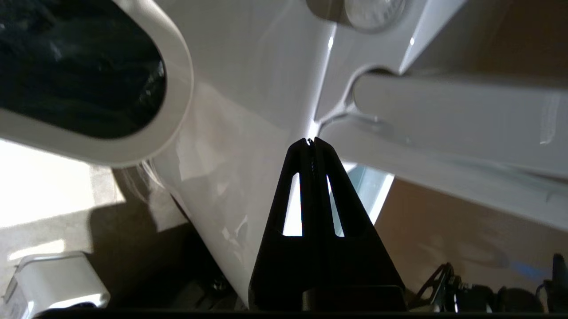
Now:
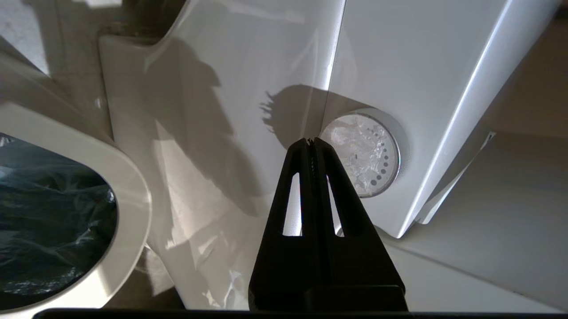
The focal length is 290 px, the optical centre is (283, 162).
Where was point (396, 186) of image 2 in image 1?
[397, 34]
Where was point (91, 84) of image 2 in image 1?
hidden
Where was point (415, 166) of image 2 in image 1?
[412, 15]
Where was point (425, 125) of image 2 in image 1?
out of view
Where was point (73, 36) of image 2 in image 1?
out of view
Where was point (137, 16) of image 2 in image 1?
out of view
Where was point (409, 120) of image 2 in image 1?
out of view
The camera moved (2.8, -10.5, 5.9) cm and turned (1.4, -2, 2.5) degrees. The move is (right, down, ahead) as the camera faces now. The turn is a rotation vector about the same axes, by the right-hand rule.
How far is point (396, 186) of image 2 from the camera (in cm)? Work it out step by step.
Same point in image 1: (397, 34)
Lens distortion: small
With the camera's turn undone = (397, 34) rotated by (-1.4, 2, -2.5) degrees = (402, 36)
Disparity in y = 36 - 186 = -150 px
Pixels from centre = 36 - 162 = -126 px
Depth = (focal length * move down - pixels from centre * move ahead) / disparity = (290 * (-10.5) - (-126) * 5.9) / (-150) = (-3045 - (-743.4)) / (-150) = -2301.6 / (-150) = 15.3 cm
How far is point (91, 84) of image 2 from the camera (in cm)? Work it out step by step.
Same point in image 1: hidden, so can't triangulate
Depth by eye: about 49.4 cm
